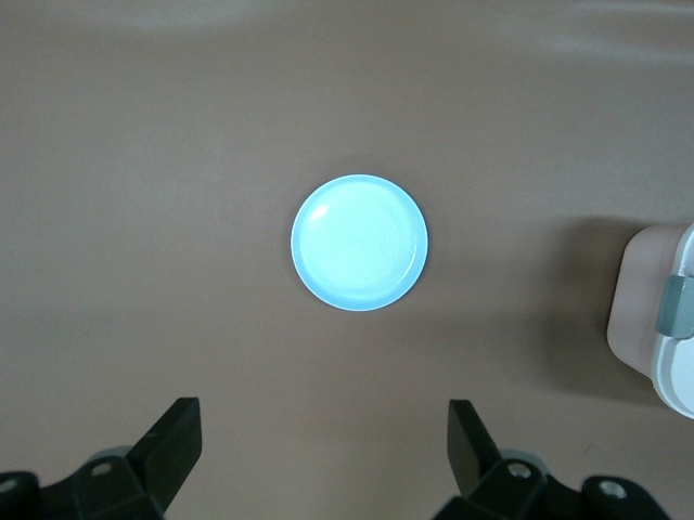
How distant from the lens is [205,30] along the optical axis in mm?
568

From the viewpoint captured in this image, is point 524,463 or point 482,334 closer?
point 524,463

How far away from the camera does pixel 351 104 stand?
1.885ft

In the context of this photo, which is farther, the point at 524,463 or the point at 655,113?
the point at 655,113

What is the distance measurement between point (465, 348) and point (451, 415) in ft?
1.56

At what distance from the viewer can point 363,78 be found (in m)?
0.57

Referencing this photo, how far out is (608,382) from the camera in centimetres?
60.3

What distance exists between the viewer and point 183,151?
0.58 meters

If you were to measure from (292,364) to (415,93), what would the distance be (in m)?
0.42

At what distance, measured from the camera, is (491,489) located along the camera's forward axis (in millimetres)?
99

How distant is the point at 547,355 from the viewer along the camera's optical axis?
60.1 centimetres

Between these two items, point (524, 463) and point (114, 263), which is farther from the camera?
point (114, 263)

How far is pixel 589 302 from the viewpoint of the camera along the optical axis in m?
0.59

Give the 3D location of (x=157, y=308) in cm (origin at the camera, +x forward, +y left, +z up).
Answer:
(60.3, 27.8, -6.3)

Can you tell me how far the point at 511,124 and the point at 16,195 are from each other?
700 mm

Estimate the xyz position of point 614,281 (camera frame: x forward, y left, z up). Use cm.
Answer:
(59.0, -37.3, -2.3)

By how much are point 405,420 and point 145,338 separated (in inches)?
15.58

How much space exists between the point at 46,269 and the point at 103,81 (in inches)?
10.95

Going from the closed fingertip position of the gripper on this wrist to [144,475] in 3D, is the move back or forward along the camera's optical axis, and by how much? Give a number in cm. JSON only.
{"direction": "back", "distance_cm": 5.1}

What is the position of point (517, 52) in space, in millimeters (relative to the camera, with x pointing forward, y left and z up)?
(565, -227, 288)

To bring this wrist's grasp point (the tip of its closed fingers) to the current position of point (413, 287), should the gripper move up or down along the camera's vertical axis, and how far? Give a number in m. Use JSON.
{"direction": "up", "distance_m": 0.030}

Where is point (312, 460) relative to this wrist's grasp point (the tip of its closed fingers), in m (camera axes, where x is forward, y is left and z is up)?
(0.456, 0.045, -0.229)

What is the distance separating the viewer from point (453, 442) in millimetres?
147

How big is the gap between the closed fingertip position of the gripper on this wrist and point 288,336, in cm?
44.8

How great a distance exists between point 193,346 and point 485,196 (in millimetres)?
467
